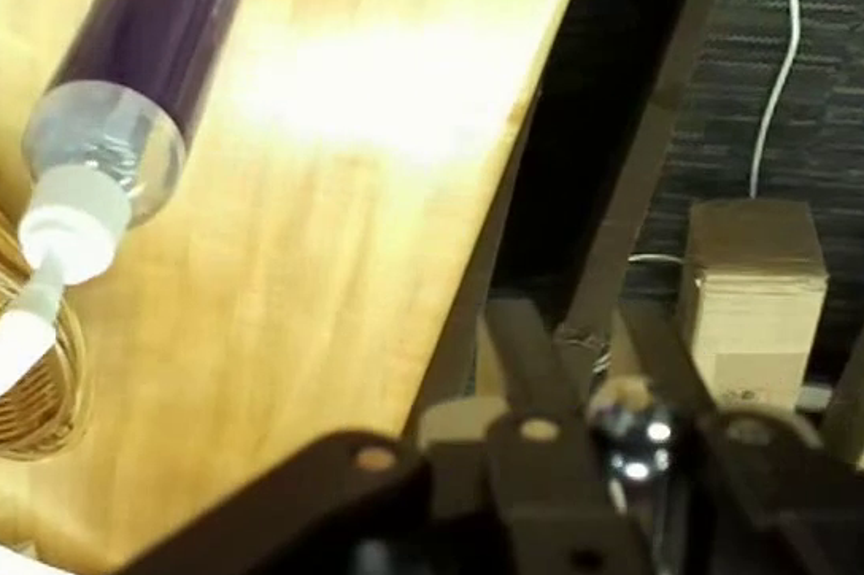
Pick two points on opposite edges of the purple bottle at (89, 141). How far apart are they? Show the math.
Actual size ≈ 4.5 cm
Edge pixels: (30, 120), (180, 173)
Size in pixels = sqrt((180 - 30)^2 + (173 - 120)^2) = 159 px
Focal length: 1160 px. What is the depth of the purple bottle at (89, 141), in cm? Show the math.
Distance = focal length * actual size / size in pixels = 1160 * 4.5 / 159 = 32.8 cm
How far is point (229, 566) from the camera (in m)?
0.102
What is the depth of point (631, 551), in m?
0.099
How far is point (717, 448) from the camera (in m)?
0.126
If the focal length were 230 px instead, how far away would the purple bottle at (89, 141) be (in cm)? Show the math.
Distance = focal length * actual size / size in pixels = 230 * 4.5 / 159 = 6.5 cm
